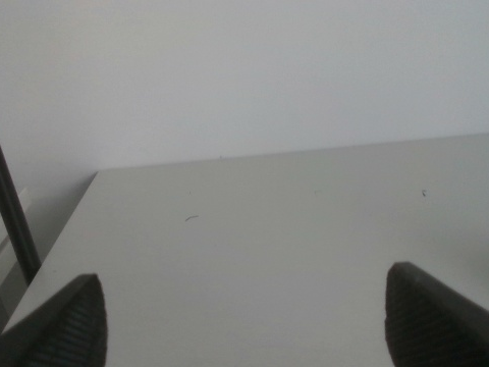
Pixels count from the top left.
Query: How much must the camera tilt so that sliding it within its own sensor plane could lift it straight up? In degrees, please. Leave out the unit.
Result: 26
